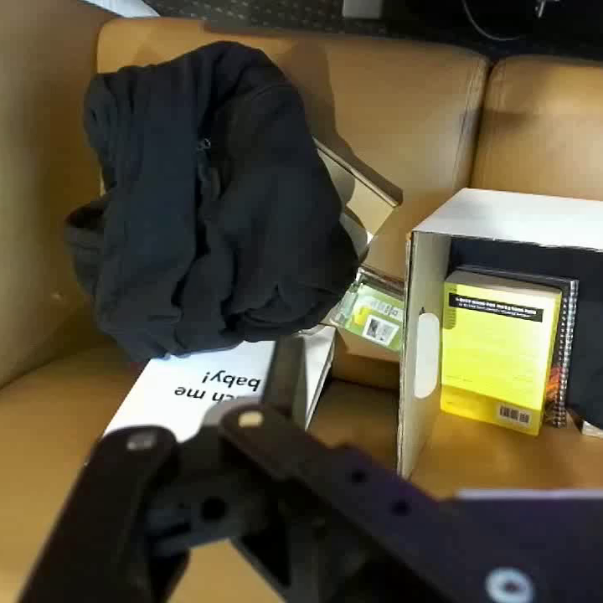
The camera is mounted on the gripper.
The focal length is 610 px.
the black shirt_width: 35.4 cm.
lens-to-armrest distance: 80.7 cm.
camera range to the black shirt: 71.3 cm.
